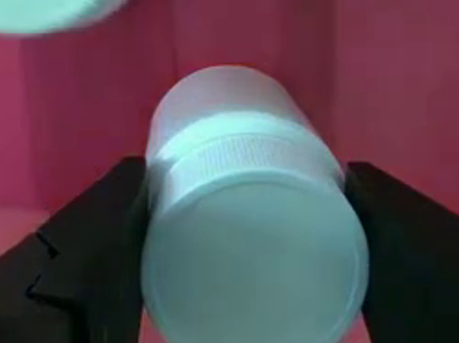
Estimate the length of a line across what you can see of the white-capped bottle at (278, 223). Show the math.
Physical size ≈ 3.3 cm
Edge pixels: (152, 217), (362, 227)
Apparent size = √((362 − 152)² + (227 − 217)²) = 210 px
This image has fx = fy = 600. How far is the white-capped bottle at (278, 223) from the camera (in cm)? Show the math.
Depth = focal length × physical size / apparent size = 600 × 3.3 / 210 = 9.4 cm
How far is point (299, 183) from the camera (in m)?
0.092
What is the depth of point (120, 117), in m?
0.165
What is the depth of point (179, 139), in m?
0.110
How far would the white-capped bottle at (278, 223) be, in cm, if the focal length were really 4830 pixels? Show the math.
Depth = focal length × physical size / apparent size = 4830 × 3.3 / 210 = 75.9 cm
